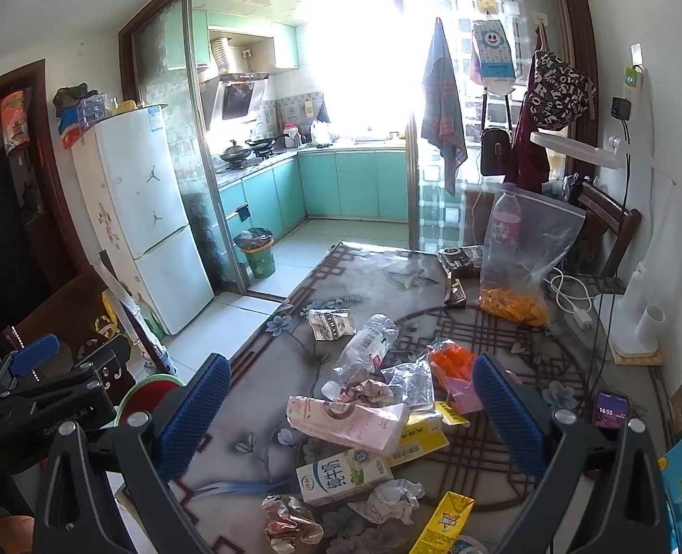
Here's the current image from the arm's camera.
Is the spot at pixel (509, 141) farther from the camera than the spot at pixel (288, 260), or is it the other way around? That's the spot at pixel (288, 260).
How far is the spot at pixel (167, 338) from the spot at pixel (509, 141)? approx 7.3 ft
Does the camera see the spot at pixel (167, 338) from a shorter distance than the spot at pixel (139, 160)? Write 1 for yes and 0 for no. 0
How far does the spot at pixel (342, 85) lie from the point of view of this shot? Looks like 9.0 ft.
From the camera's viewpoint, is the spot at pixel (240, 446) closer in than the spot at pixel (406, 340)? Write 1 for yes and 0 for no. 1
